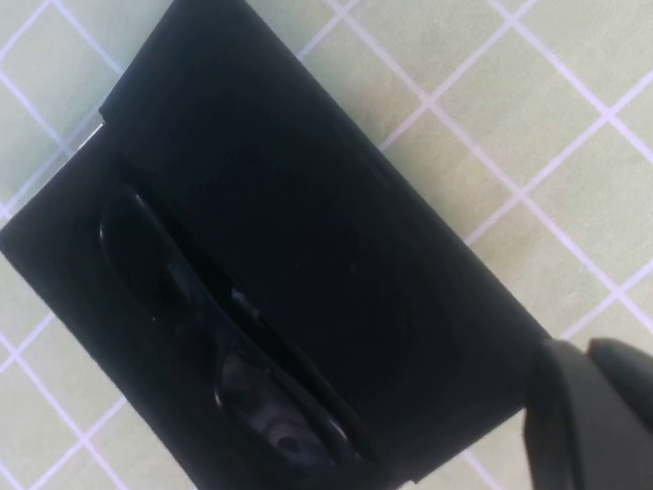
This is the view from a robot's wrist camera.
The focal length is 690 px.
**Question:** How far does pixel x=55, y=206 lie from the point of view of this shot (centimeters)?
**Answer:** ~25.4 centimeters

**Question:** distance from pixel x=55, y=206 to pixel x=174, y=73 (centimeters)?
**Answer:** ~6.9 centimeters

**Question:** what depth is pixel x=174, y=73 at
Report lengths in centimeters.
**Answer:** ~22.9 centimeters

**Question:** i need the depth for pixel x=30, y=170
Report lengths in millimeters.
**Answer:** ~299 millimeters

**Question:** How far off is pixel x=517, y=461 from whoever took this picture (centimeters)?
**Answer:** ~25.6 centimeters

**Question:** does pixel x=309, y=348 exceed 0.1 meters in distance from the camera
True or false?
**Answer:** True

